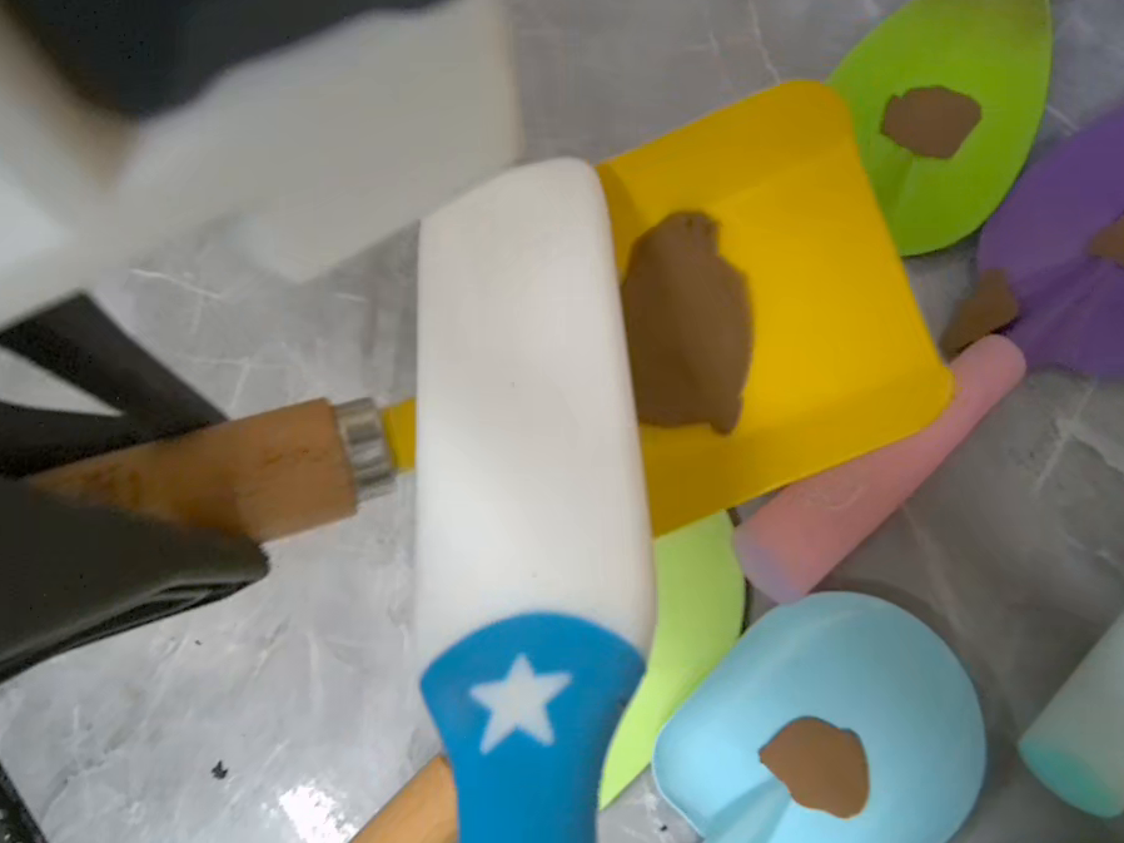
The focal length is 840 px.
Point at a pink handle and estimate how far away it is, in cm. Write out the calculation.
Location: (832, 510)
Opposite edges: (750, 579), (1017, 347)
Apparent span = √((1017 − 750)² + (579 − 347)²) = 354 px
Actual span ≈ 10.5 cm
Depth = focal length × actual span ÷ apparent span = 840 × 10.5 ÷ 354 = 24.9 cm
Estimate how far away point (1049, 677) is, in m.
0.241
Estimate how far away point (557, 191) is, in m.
0.148
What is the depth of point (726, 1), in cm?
32.5
